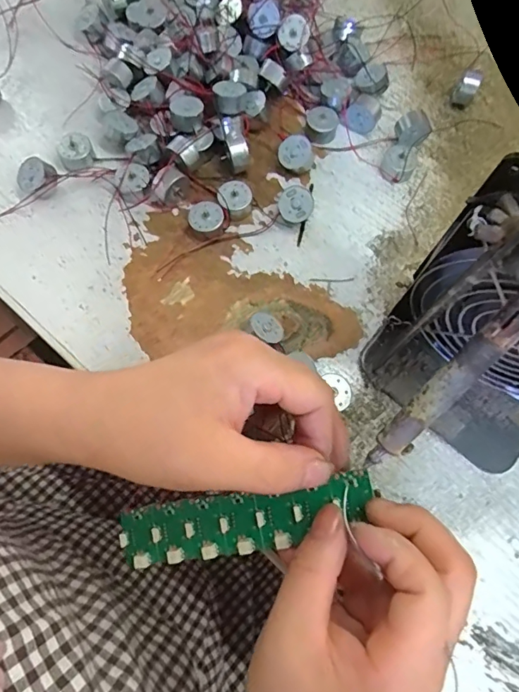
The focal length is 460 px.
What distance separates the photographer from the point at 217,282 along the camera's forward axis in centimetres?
30.7

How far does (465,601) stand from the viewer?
0.621 ft

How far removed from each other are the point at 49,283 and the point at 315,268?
176 mm

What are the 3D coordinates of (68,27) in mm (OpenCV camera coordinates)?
(-151, -253, 367)

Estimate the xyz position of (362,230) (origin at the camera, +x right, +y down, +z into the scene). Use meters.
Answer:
(0.073, -0.081, 0.324)

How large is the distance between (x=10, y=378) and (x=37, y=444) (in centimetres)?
3.7

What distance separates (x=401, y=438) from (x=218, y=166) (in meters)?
0.24

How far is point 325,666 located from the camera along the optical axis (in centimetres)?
17.9

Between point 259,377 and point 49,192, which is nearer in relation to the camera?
point 259,377

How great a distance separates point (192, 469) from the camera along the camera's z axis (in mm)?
183

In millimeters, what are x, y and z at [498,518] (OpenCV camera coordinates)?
(138, 99, 266)

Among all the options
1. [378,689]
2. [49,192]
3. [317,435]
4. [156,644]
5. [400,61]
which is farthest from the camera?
[400,61]

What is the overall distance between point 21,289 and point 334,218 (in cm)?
21.6

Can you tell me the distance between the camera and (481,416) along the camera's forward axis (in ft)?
0.93

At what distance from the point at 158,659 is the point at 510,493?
22.9cm

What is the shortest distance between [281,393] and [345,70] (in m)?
0.30

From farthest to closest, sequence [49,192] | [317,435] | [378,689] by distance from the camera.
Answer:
1. [49,192]
2. [317,435]
3. [378,689]

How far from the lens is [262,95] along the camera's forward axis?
338 mm

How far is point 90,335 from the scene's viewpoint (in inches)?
11.45

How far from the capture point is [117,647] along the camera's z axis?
23.8cm

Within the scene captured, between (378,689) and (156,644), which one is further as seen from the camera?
(156,644)

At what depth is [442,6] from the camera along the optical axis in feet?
1.31

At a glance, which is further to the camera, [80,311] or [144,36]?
[144,36]
